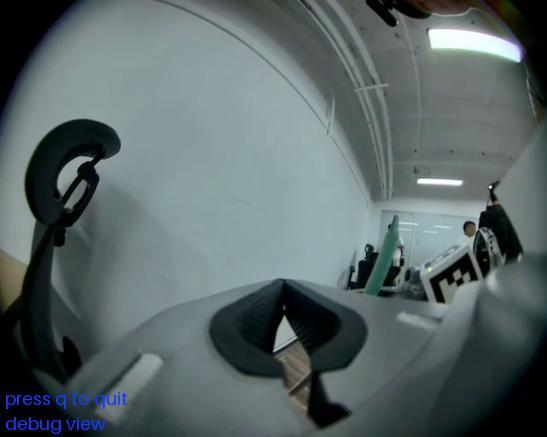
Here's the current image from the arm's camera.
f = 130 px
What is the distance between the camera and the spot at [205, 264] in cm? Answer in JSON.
{"result_cm": 47.1}
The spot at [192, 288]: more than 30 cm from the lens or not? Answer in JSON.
{"result": true}
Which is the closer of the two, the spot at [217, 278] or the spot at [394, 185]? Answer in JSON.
{"result": "spot at [217, 278]"}
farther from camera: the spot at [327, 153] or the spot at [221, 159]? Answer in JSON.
{"result": "spot at [327, 153]"}
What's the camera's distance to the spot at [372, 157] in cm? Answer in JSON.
{"result_cm": 260.8}
